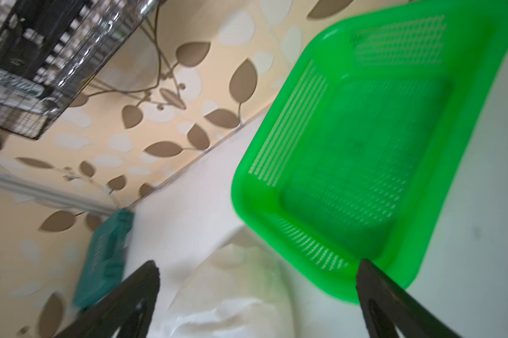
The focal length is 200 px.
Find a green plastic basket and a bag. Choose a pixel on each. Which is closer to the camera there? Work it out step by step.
Green plastic basket: pixel (364, 139), depth ≈ 33.2 cm
Bag: pixel (232, 292), depth ≈ 27.9 cm
Compare the depths: 27.9 < 33.2
Answer: bag
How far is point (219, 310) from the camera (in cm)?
27.3
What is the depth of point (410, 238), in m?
0.183
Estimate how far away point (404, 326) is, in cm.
6.6
